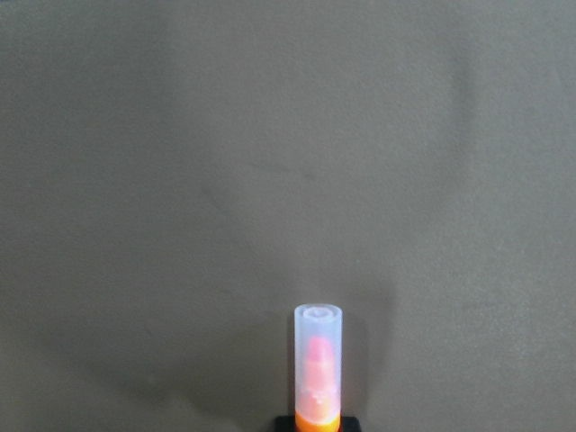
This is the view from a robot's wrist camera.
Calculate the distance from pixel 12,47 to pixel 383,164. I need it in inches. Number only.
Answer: 5.0
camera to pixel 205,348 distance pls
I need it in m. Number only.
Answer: 0.150
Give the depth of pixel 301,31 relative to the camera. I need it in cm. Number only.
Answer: 13.2
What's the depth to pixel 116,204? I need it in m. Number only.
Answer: 0.143
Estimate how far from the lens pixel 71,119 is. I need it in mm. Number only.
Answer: 140
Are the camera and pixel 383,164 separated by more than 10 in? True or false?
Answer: false
